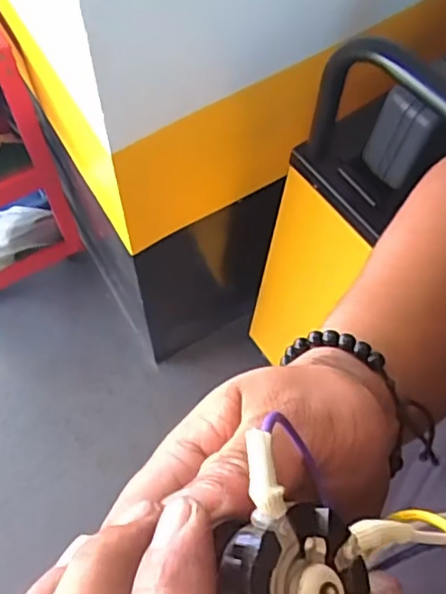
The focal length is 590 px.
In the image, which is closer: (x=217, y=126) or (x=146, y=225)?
(x=217, y=126)

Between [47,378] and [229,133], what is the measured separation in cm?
86.4

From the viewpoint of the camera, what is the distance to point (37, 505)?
1273mm

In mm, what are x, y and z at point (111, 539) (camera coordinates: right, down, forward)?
(-27, 57, 140)

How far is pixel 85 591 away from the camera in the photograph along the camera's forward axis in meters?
0.126

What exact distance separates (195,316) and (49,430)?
42.8 cm

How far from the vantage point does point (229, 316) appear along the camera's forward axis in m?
1.370

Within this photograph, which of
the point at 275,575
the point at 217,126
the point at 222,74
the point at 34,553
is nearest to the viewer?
the point at 275,575

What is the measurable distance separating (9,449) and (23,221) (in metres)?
0.519

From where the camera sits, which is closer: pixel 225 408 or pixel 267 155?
pixel 225 408

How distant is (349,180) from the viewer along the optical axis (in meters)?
0.713

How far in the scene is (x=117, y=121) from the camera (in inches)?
23.79

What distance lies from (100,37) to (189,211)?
345 mm

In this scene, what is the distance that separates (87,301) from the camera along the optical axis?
4.621 feet

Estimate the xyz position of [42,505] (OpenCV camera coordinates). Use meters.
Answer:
(-0.400, 0.460, 1.275)

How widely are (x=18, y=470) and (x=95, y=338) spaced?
0.342m

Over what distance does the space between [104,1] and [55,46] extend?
22.9 centimetres

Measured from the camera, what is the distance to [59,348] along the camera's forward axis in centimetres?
138.0

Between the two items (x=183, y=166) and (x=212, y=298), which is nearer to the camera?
(x=183, y=166)

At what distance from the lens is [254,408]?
201 mm

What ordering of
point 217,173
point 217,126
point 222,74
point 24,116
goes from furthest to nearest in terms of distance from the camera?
point 24,116 → point 217,173 → point 217,126 → point 222,74

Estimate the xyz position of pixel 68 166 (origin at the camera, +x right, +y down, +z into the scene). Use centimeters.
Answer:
(-27.3, -22.8, 100.0)

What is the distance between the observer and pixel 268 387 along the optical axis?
0.208 metres
